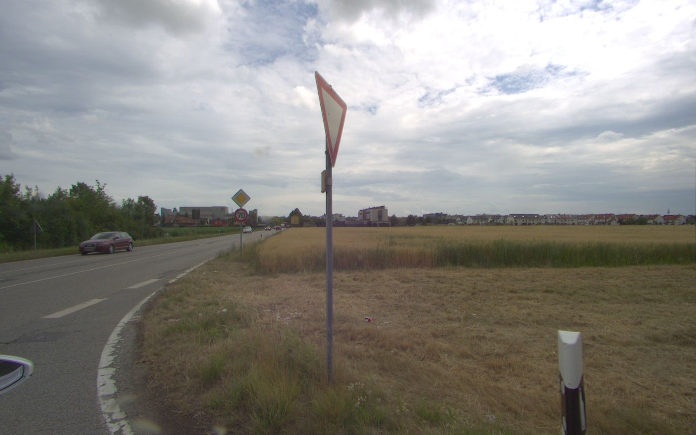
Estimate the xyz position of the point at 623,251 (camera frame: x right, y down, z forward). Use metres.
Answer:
(11.84, 1.15, 15.34)

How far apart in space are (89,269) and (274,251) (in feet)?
22.9

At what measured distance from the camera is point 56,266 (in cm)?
1509

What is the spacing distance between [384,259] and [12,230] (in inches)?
1278

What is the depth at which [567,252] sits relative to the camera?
49.0 ft

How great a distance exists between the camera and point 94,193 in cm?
4251

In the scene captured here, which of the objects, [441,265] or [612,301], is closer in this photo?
[612,301]

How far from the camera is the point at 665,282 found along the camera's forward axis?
1012cm

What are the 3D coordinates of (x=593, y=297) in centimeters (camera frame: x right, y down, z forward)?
(571, 165, 829)

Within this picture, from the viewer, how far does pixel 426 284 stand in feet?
32.3

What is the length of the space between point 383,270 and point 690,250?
14773 mm

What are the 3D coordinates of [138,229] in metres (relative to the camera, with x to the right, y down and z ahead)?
(-28.89, 0.68, 48.97)

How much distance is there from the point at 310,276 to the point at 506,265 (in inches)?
318

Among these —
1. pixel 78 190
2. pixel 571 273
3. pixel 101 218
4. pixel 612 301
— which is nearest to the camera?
pixel 612 301

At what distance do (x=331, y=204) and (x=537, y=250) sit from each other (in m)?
14.1

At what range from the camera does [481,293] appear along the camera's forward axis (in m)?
8.59

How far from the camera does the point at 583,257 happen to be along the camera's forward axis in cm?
1544

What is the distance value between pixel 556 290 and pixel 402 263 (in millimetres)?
5406

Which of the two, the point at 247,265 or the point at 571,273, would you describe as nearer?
the point at 571,273

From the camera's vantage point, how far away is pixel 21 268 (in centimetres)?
1442

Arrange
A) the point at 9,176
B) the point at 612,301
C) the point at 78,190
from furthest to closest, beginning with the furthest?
the point at 78,190
the point at 9,176
the point at 612,301

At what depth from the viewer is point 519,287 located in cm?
949

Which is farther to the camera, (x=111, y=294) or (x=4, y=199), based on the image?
(x=4, y=199)
